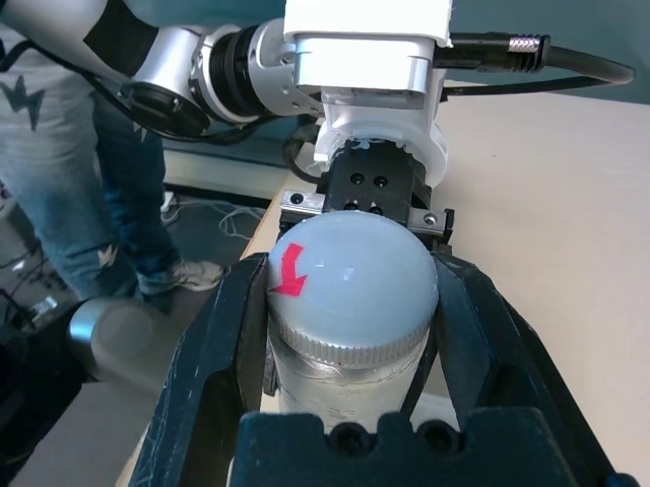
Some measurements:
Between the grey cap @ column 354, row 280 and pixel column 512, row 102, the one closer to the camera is the grey cap @ column 354, row 280.
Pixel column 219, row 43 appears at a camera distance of 27.6cm.
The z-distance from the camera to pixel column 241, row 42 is 26.6cm.
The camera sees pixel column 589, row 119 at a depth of 56.8cm.
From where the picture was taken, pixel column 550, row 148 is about 50.1cm away.
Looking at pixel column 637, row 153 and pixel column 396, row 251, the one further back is pixel column 637, row 153.
